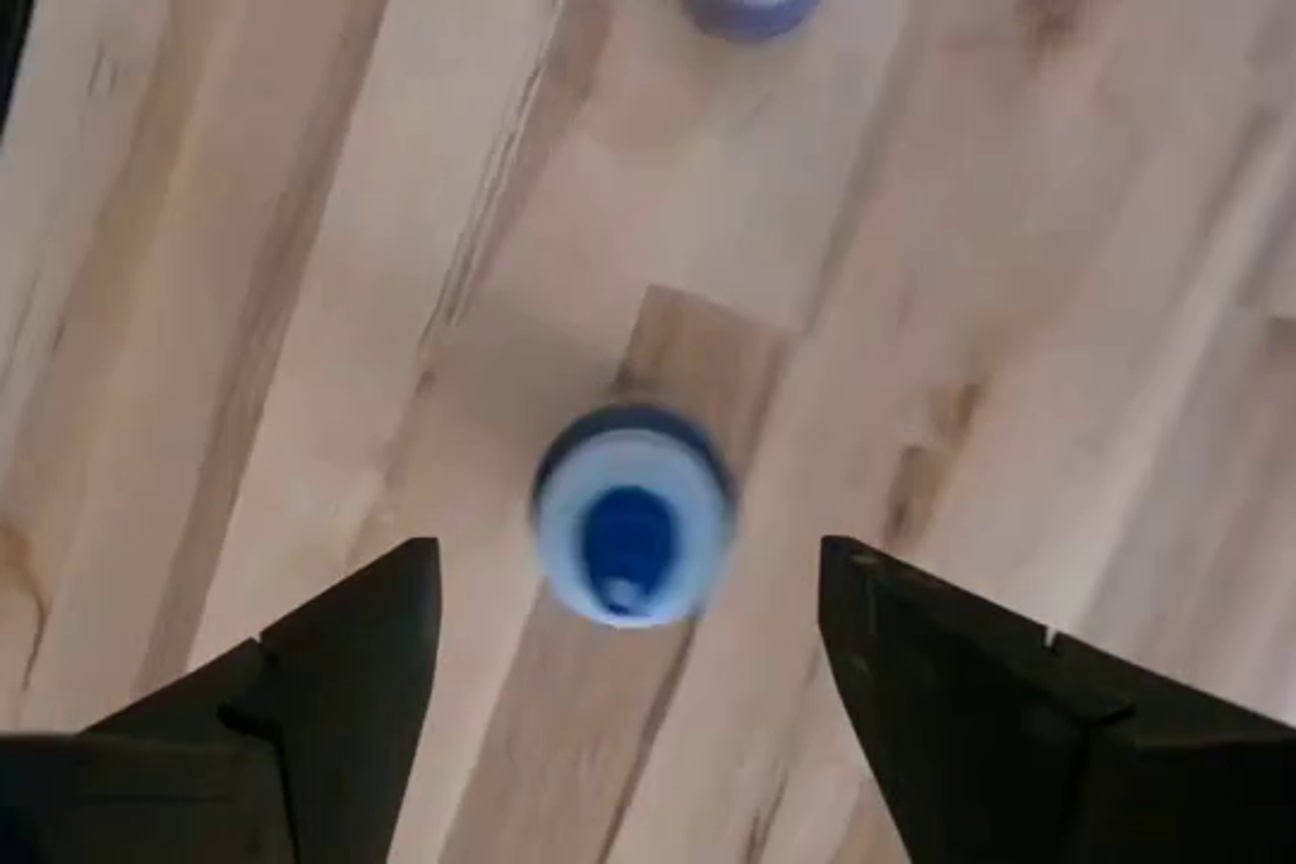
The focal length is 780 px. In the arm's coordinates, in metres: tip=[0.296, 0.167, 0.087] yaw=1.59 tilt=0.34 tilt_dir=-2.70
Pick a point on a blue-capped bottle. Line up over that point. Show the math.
Blue-capped bottle: at (630, 510)
Spot straight below the gripper: (639, 564)
Error right in the image: about -0.001 m
Error up in the image: about 0.008 m
Image right, in the arm's axes = (cos(yaw), sin(yaw)) = (cos(1.59), sin(1.59)) = (-0.019, 1.000)
Image up, in the arm's axes = (-sin(yaw), cos(yaw)) = (-1.000, -0.019)
Move = error right * image right + error up * image up = -0.001 * (-0.019, 1.000) + 0.008 * (-1.000, -0.019) = (-0.008, -0.001) m
Target = tip + move = (0.296, 0.167) + (-0.008, -0.001) = (0.288, 0.166) m
Length of the move = sqrt((-0.008)^2 + (-0.001)^2) = 0.008 m
Already lined up (within 0.02 m)? 0.008 < 0.02, so yes
